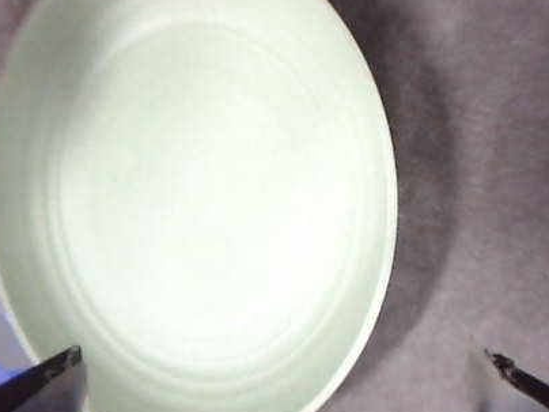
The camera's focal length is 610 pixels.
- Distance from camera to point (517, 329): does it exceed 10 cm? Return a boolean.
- true
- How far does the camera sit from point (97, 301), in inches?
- 11.2 in
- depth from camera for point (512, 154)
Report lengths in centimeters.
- 19.1 cm
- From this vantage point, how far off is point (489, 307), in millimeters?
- 197 mm
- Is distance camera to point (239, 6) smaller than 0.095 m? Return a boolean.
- false
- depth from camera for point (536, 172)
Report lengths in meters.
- 0.188 m
